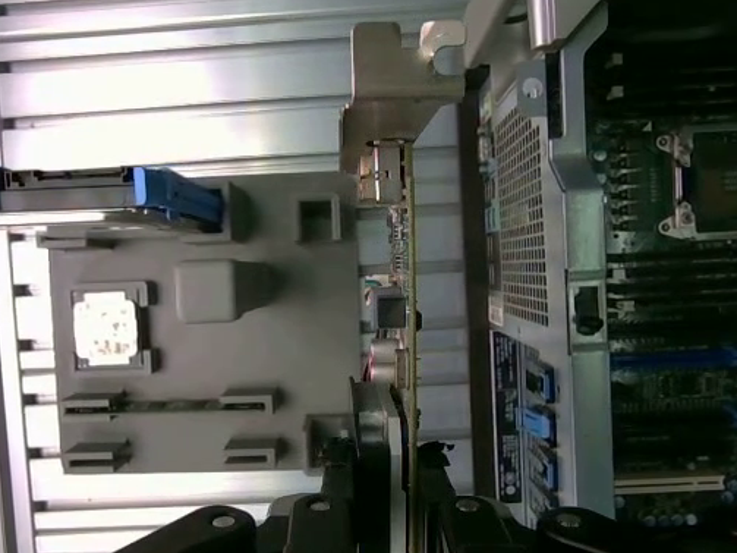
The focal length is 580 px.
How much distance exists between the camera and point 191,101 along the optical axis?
1.329 ft

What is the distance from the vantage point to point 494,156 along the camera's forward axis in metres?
0.355

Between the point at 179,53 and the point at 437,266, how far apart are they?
0.770 feet

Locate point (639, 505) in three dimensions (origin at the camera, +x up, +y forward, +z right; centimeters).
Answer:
(-15.5, 38.8, 18.3)

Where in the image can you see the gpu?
[399,299]

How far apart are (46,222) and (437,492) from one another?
21.9 centimetres

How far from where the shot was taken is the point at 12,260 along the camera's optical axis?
0.407m

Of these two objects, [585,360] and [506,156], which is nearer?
[585,360]

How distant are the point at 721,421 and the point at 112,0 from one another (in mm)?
511

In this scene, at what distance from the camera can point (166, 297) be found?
400mm

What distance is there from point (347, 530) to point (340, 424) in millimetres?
292

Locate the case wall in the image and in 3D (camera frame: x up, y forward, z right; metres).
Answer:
(522, 210), at (0.034, 0.300, 0.079)

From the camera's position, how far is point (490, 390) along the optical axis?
39.2 centimetres

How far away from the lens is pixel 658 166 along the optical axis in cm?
38.5

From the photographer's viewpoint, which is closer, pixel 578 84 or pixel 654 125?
pixel 578 84

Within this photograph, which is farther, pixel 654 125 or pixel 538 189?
pixel 654 125

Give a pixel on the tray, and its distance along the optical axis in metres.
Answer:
[273, 342], 0.402 metres

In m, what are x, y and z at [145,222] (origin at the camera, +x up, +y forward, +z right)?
(0.026, 0.278, -0.108)

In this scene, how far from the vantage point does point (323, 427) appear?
0.385m

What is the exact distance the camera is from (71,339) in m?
0.395
